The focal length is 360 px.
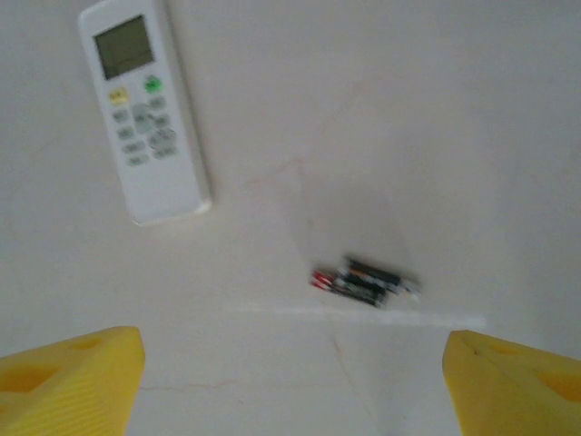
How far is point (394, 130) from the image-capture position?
180 mm

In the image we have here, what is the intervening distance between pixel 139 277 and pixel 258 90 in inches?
5.96

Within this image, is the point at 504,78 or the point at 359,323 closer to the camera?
the point at 504,78

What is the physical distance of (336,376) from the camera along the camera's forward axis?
8.45 inches

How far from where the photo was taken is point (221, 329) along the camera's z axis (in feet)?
0.771

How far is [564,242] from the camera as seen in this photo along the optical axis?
165mm

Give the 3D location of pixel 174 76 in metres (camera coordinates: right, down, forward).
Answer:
(-0.064, -0.080, 0.200)

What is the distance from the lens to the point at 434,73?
0.170m

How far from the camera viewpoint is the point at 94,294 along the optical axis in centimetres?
26.6

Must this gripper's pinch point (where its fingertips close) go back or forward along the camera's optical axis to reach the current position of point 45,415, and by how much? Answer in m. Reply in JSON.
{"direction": "back", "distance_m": 0.035}

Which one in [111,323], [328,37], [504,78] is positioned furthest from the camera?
[111,323]

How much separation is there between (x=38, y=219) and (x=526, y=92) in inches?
12.74

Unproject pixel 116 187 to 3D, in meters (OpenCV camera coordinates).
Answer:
(-0.117, -0.021, 0.241)

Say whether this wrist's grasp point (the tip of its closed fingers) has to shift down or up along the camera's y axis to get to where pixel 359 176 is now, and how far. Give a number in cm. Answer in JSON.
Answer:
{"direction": "up", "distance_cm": 5.6}

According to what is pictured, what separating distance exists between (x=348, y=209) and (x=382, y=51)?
0.266 ft

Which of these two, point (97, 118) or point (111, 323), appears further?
point (111, 323)

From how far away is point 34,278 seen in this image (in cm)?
28.4

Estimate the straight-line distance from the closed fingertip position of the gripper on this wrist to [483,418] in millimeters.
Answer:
45

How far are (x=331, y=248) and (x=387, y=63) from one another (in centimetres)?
10.0

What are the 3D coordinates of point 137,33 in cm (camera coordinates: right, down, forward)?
(-8.5, -10.4, 19.8)

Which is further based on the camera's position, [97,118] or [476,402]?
[97,118]

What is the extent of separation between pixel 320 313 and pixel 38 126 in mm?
237

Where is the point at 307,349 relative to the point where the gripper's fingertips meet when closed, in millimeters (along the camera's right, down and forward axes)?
(10, 46, 124)

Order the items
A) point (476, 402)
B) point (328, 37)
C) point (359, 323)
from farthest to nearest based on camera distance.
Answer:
point (359, 323) → point (328, 37) → point (476, 402)

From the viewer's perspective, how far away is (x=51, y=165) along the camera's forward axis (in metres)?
0.256

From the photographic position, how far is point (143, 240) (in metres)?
0.242

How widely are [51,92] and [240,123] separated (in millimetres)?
146
